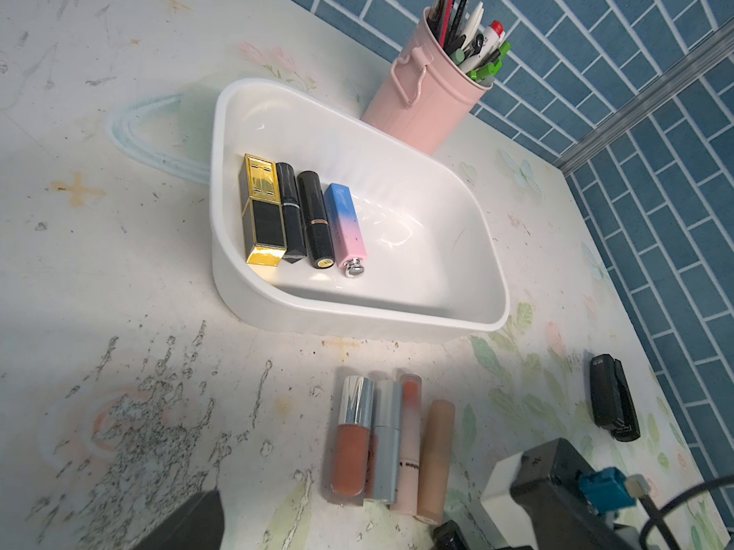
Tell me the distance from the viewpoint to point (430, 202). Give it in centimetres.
about 35.8 cm

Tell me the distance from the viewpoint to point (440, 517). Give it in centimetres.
about 21.6 cm

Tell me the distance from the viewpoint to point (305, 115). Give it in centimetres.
about 26.5 cm

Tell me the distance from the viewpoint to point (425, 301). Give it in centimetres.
about 32.7 cm

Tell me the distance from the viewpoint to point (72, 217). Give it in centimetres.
about 19.9 cm

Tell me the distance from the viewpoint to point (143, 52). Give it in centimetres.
about 28.1 cm

